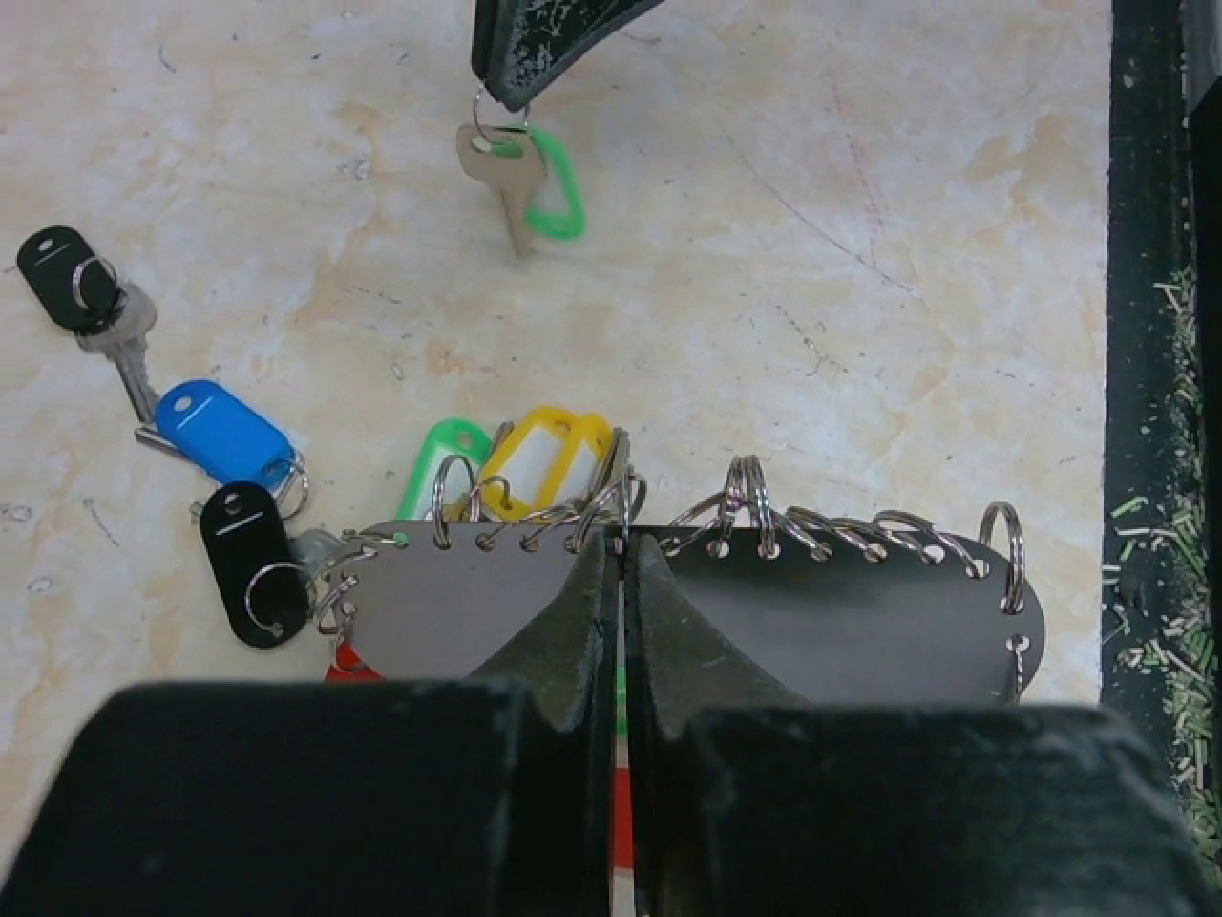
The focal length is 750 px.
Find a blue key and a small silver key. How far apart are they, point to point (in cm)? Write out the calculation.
Blue key: at (201, 419), depth ≈ 22.3 cm
Small silver key: at (121, 342), depth ≈ 23.7 cm
Gap across the image ≈ 4.2 cm
Depth gap = 23.7 − 22.3 = 1.4 cm
Distance = √(gap across the image² + depth gap²) = √(4.2² + 1.4²) = 4.4 cm
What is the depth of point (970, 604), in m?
0.15
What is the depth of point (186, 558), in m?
0.21
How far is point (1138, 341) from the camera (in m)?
0.27
